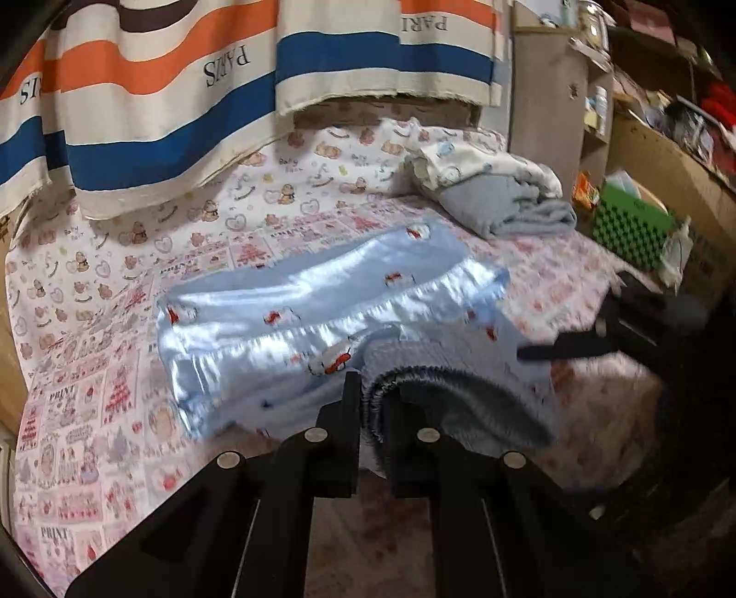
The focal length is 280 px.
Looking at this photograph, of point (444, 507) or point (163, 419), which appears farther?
point (163, 419)

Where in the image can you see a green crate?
(630,230)

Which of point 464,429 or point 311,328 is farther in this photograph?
point 311,328

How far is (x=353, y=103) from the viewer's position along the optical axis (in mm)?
482

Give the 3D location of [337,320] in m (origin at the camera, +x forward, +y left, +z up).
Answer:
(0.220, 0.022, -0.010)

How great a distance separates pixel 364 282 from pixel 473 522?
0.233 meters

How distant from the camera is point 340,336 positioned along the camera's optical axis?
0.202 m

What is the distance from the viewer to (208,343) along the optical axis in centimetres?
17.9

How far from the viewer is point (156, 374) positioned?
0.619 ft

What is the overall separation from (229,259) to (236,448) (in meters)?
0.262

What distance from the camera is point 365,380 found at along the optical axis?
109 mm

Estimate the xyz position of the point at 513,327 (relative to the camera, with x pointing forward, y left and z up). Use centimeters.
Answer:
(22.7, -13.1, -1.8)

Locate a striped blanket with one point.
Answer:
(184,92)

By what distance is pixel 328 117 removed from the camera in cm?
47.1

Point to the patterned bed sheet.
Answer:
(92, 368)

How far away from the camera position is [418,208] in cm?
47.9

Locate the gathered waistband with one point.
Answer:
(460, 391)

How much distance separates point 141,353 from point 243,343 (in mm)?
132

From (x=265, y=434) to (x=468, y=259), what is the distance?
0.753ft

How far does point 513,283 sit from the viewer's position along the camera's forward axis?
0.960 feet

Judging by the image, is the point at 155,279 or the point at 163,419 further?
the point at 155,279
